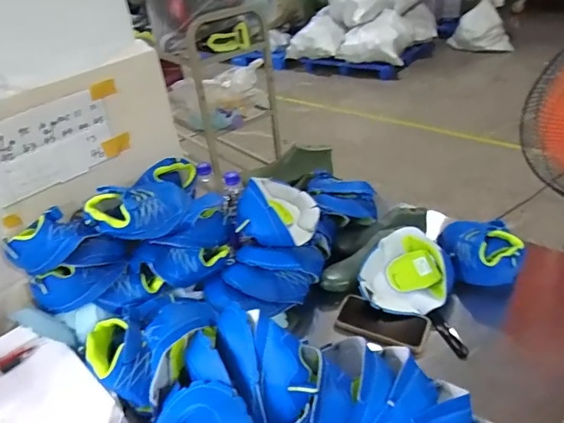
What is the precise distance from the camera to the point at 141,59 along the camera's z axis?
83.5 cm

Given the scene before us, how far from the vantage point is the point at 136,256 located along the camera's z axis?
805 mm

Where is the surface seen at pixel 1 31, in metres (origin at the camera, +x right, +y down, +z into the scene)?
(-0.537, -0.344, 0.836)

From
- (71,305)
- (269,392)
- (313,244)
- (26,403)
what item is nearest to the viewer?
(269,392)

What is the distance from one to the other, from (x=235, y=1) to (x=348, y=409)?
1.25 meters

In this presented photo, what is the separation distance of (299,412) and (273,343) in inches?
3.50

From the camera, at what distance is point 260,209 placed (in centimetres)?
80.9

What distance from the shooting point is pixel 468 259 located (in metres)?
0.84

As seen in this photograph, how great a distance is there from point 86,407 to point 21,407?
9.8cm

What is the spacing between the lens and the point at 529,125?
942mm

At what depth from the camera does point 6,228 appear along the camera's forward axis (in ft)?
2.32

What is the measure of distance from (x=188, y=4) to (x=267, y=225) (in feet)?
2.73

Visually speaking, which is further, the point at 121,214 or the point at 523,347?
the point at 523,347

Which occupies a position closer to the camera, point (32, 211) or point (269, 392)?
point (269, 392)

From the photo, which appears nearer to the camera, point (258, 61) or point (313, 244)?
point (313, 244)

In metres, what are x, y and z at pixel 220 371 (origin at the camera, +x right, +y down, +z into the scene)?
(-0.077, 0.199, 0.544)

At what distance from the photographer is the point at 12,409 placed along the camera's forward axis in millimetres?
624

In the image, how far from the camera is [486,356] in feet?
2.59

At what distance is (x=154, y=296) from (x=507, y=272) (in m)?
0.65

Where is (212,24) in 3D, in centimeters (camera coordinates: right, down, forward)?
(-21.6, -58.7, 136.8)

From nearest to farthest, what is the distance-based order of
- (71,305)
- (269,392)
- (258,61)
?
1. (269,392)
2. (71,305)
3. (258,61)

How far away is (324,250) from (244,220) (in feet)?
0.63

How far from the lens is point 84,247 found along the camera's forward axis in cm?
74.8
